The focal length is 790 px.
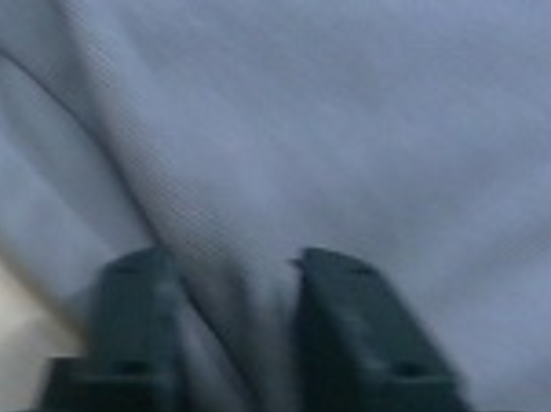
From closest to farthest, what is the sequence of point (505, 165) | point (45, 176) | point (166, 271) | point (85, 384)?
point (85, 384), point (166, 271), point (45, 176), point (505, 165)

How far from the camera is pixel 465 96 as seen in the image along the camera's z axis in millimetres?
145

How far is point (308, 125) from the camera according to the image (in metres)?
0.132

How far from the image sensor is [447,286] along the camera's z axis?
0.384 ft

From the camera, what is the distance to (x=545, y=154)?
0.459 feet

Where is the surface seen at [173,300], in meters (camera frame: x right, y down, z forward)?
(-0.012, 0.011, 0.091)

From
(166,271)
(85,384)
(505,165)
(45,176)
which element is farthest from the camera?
(505,165)

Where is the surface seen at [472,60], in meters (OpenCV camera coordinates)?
(0.034, -0.026, 0.152)

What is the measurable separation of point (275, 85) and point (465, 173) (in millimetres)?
34

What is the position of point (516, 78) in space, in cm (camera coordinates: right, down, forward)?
(4.2, -2.2, 15.1)

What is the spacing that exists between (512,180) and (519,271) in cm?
1.9

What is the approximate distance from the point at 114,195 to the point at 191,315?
0.083ft

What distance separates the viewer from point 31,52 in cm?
13.3

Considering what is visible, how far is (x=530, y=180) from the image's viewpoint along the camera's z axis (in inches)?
5.32

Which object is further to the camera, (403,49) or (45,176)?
(403,49)

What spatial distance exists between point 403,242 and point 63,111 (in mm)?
57

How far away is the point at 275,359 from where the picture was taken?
0.098 m

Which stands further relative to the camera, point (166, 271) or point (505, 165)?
point (505, 165)

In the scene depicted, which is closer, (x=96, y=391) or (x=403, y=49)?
(x=96, y=391)

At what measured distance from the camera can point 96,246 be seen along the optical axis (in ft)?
0.348

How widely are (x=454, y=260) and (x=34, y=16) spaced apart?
0.081 meters

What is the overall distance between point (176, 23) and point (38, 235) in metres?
0.051

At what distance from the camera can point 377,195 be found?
125 millimetres
